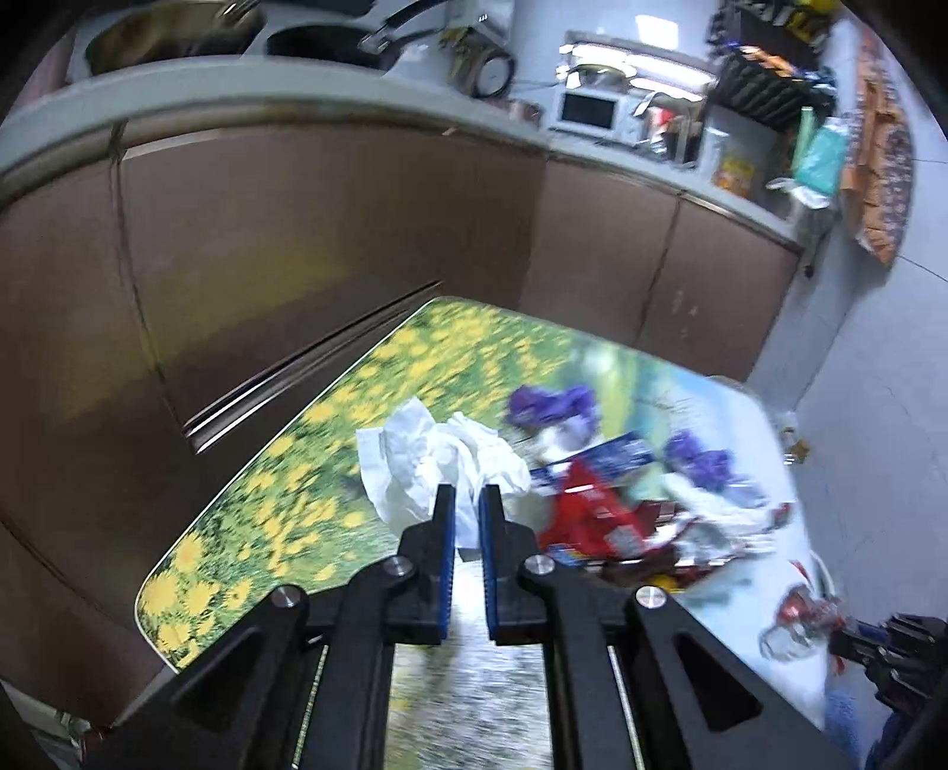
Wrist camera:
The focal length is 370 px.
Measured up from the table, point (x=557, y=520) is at 5.5cm.
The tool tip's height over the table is 13.2cm.
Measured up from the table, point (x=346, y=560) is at 0.0cm.
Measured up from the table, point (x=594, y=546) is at 4.9cm.
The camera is 24.1cm above the table.
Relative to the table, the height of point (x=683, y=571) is 3.9cm.
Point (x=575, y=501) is 6.7cm above the table.
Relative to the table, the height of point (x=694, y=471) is 1.5cm.
